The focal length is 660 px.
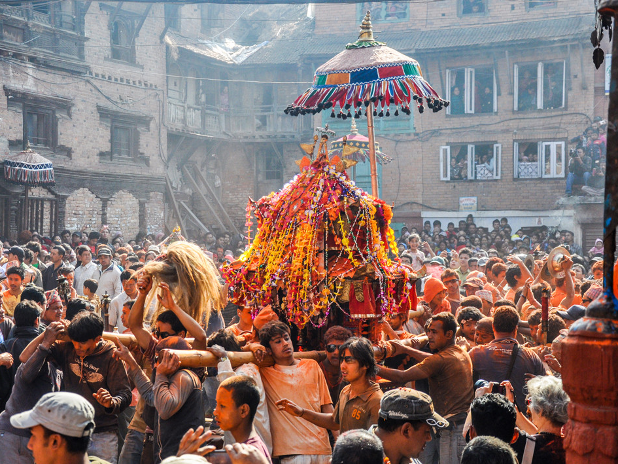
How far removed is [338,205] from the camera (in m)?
6.19

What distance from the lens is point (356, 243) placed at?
6.27m

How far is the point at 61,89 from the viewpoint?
22818mm

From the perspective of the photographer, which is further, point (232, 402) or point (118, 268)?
point (118, 268)

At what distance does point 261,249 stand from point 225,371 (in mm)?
2119

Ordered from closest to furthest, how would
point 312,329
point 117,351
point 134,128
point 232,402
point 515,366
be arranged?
point 232,402, point 117,351, point 515,366, point 312,329, point 134,128

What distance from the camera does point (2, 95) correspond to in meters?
20.7

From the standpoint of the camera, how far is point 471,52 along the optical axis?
1041 inches

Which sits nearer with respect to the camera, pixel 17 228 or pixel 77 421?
pixel 77 421

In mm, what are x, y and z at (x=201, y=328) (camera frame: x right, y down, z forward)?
(-786, 705, 4826)

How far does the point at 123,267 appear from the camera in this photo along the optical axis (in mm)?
12595

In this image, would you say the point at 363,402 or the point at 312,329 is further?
the point at 312,329

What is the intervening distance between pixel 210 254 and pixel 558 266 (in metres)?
8.48

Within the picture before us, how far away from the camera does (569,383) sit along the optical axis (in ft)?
6.78

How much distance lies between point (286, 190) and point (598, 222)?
20049mm

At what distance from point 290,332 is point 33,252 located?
8.48m

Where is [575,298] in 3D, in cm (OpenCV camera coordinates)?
(340, 85, 844)

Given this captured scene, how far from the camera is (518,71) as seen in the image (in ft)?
86.0

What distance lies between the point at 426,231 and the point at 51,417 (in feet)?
71.7

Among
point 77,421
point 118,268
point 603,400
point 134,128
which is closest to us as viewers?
point 603,400

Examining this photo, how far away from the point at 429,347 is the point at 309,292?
120 cm

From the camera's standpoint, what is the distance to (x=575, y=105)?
83.0ft

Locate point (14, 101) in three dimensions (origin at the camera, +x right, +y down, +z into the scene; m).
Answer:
(-9.41, -4.17, 21.16)
